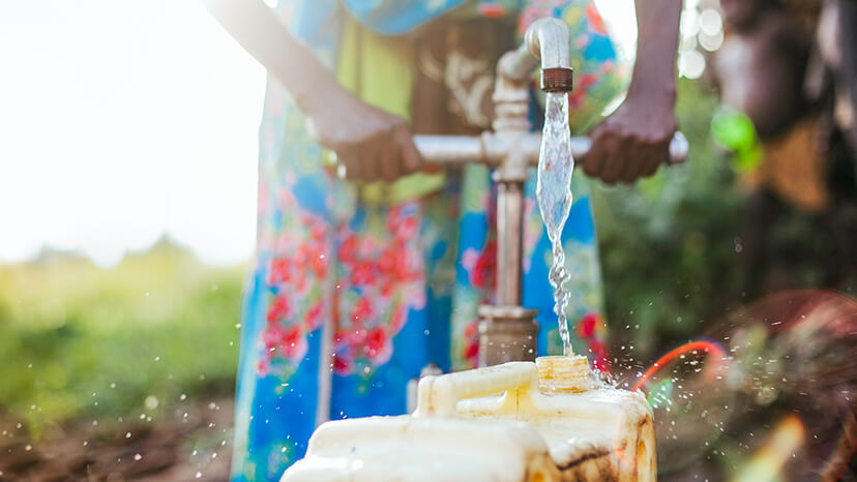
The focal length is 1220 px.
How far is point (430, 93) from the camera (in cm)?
159.2
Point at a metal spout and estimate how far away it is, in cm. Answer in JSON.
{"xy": [544, 52], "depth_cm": 112.8}
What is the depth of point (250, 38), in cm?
127.7
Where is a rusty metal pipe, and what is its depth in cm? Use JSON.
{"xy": [501, 149], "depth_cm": 135.8}
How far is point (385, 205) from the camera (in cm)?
159.2
